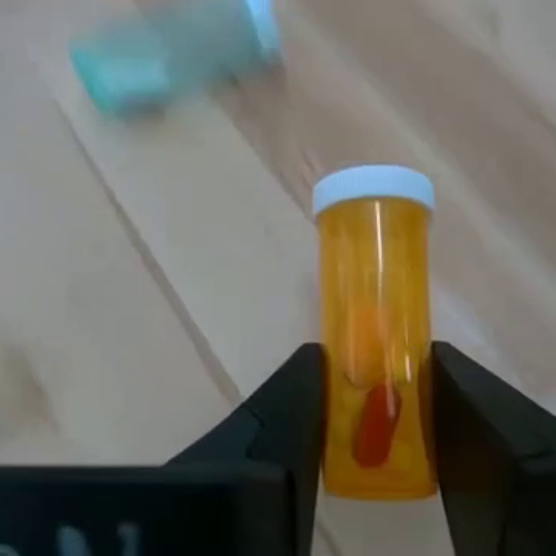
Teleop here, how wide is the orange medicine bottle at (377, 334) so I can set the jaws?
about 0.8 inches
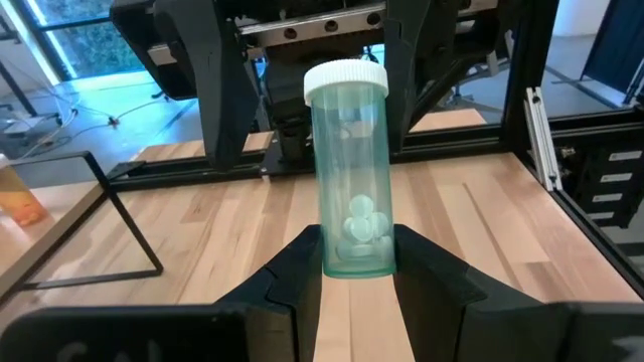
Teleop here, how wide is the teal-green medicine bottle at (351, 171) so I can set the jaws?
about 0.9 inches
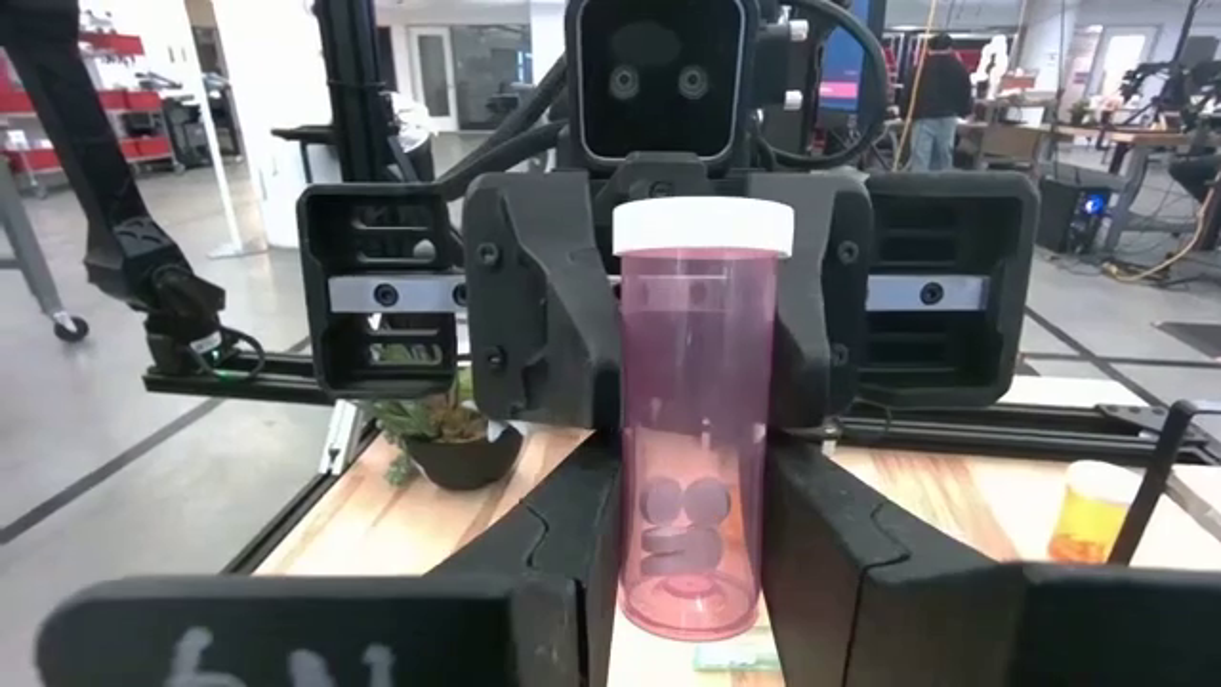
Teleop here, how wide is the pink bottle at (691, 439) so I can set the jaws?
about 0.8 inches
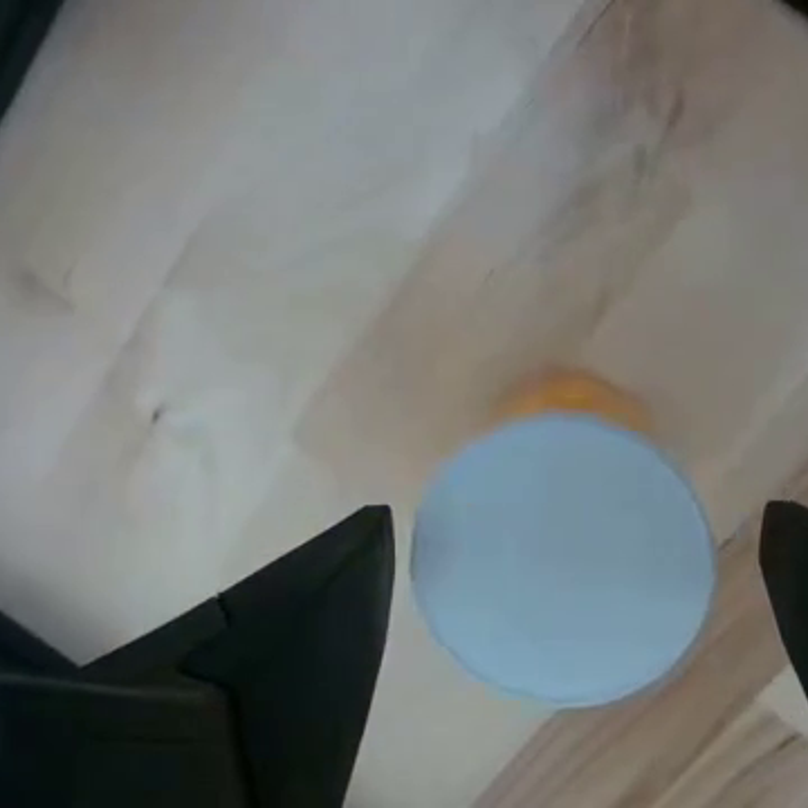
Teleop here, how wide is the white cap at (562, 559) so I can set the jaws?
about 1.8 inches
